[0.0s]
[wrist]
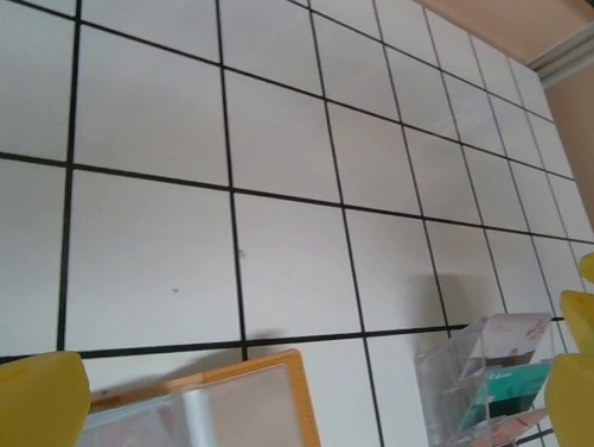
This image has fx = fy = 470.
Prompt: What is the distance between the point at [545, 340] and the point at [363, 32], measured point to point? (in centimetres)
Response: 33.7

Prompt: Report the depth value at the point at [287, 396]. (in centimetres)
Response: 28.7

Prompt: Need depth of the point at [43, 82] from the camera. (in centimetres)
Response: 26.2

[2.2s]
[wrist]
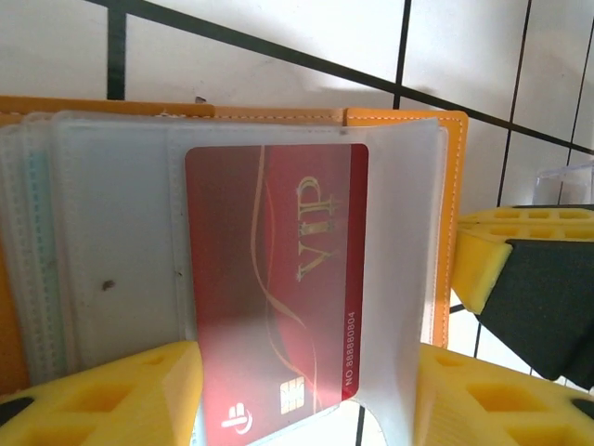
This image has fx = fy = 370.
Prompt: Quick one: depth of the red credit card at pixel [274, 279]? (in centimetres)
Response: 9.6

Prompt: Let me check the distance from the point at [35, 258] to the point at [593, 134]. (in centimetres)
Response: 36.5

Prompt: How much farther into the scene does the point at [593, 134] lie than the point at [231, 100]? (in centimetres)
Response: 18.5

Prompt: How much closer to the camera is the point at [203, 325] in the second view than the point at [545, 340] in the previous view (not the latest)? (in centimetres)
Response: 29.2

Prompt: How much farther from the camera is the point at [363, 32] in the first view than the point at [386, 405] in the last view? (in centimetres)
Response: 36.8

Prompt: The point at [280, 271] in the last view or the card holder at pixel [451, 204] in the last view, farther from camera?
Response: card holder at pixel [451, 204] in the last view

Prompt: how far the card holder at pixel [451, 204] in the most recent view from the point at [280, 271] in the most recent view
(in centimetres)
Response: 8.3

